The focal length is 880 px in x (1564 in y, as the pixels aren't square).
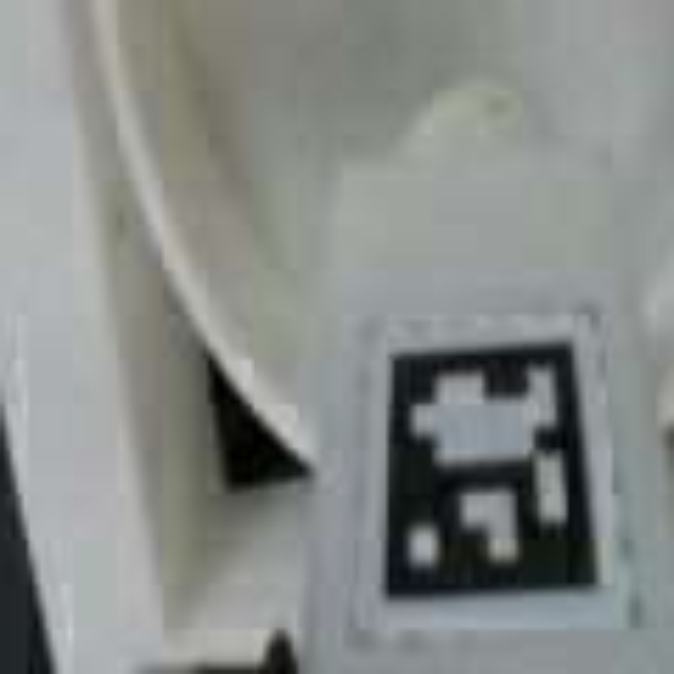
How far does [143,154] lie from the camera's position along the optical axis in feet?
0.446

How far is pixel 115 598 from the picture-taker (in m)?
0.150

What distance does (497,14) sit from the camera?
0.141 meters

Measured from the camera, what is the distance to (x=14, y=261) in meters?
0.141

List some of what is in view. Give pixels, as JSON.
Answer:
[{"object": "leg", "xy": [491, 429]}]

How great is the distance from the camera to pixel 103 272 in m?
0.140

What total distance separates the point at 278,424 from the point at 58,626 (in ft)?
0.139

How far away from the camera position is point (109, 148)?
0.141m

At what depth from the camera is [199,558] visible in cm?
15.3

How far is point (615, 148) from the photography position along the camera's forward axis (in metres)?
0.141

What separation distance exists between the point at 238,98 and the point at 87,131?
2.5 cm

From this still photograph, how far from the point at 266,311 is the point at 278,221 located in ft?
0.034

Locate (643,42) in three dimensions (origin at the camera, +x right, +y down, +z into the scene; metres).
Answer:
(0.049, -0.027, 0.137)

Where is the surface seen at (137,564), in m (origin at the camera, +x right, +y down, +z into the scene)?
(-0.032, 0.020, 0.149)

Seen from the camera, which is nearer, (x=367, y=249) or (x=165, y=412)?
(x=367, y=249)

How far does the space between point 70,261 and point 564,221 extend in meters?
0.077

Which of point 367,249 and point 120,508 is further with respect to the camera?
point 120,508
